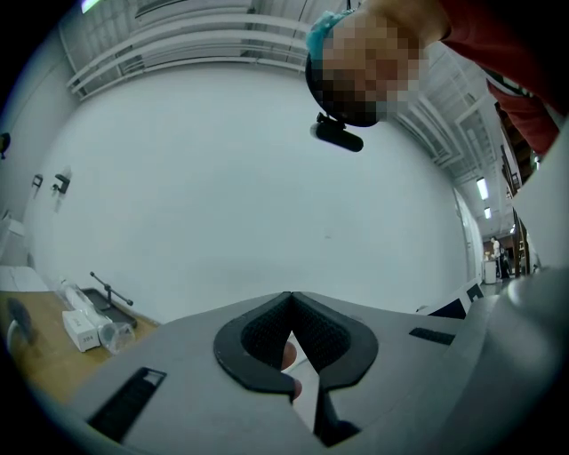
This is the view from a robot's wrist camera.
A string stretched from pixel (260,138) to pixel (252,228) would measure 0.436 metres.
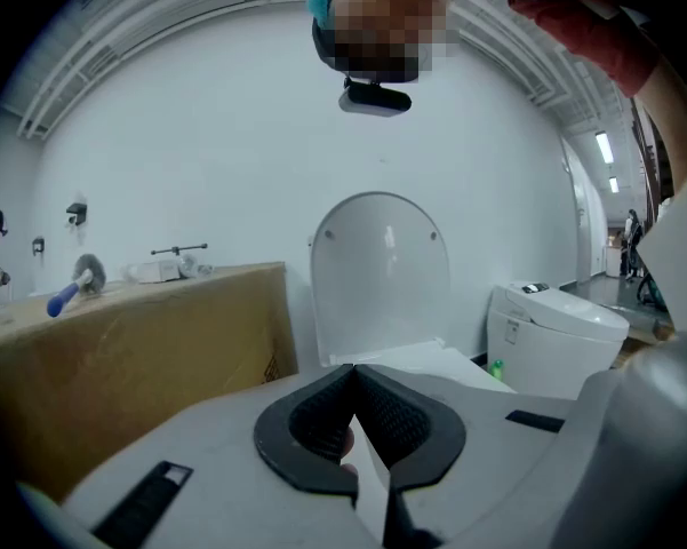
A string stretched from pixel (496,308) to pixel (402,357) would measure 0.648 metres.
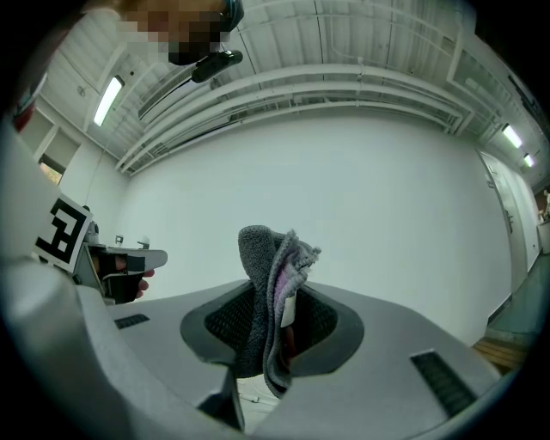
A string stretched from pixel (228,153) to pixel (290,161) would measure 0.684 metres.
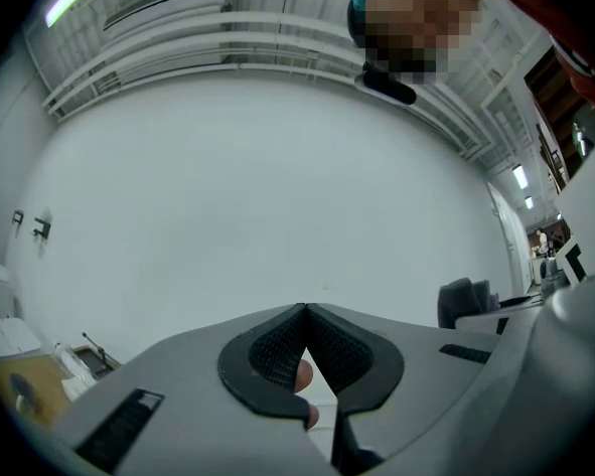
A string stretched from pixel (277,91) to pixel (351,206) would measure 1.001 metres.
